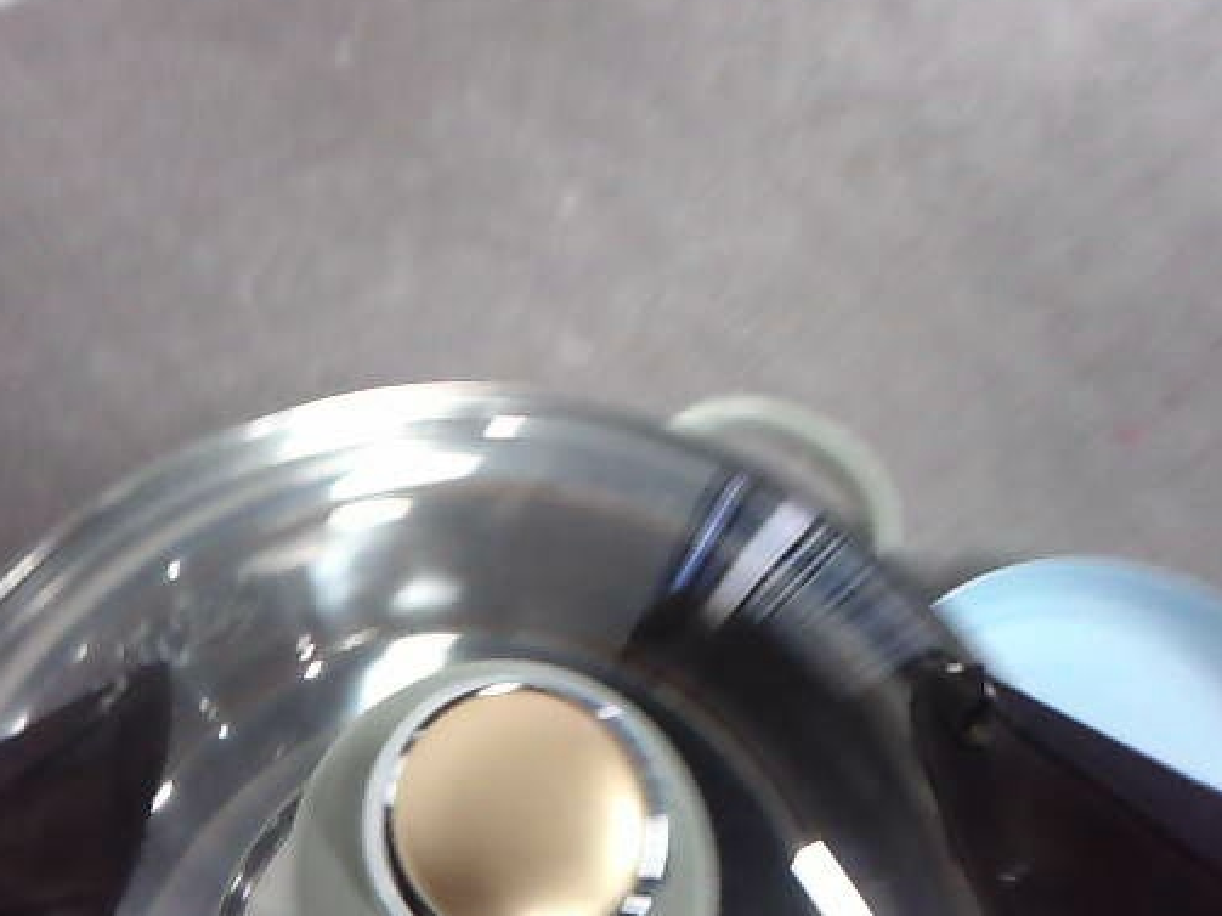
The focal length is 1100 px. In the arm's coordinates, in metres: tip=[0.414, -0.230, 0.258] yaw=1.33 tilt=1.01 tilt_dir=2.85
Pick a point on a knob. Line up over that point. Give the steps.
Knob: at (508, 856)
Spot straight below the gripper: (523, 825)
Offset right in the image ~ -0.002 m
Offset up in the image ~ -0.005 m
Image right, in the arm's axes = (cos(yaw), sin(yaw)) = (cos(1.33), sin(1.33)) = (0.238, 0.971)
Image up, in the arm's axes = (-sin(yaw), cos(yaw)) = (-0.971, 0.238)
Move = offset right * image right + offset up * image up = -0.002 * (0.238, 0.971) + (-0.005) * (-0.971, 0.238) = (0.004, -0.003) m
Goal = tip + move = (0.414, -0.230) + (0.004, -0.003) = (0.418, -0.233) m
Distance to move = sqrt(0.004**2 + (-0.003)**2) = 0.005 m
Already lined up (within 0.02 m)? 0.005 < 0.02, so yes
